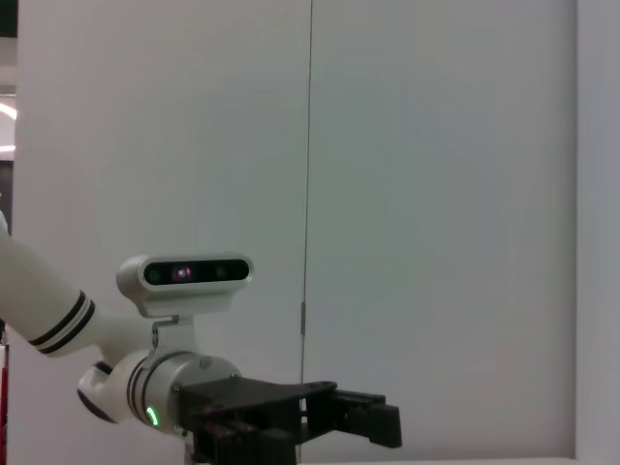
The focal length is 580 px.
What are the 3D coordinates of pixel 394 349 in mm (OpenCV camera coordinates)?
(97, 143, 729)

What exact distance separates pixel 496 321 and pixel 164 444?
43.0cm

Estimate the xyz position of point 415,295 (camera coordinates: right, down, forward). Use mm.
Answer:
(123, 77, 730)

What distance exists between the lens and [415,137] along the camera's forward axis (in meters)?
0.728

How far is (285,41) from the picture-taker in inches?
27.38

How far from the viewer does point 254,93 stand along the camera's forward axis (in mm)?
704

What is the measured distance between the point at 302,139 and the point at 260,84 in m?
0.083

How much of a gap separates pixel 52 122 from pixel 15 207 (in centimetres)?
10.6

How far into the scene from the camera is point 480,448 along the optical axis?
0.748m

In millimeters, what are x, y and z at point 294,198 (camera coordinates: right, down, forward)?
(-27, -44, 710)

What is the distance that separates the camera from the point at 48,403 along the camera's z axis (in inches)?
26.77

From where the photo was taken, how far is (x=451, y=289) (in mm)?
738

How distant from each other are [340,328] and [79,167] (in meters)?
0.361

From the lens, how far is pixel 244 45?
2.268ft

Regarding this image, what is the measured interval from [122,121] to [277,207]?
206 mm

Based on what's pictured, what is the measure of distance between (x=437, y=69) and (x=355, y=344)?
354 millimetres

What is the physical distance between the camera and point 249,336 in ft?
2.327

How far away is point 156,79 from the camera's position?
693mm
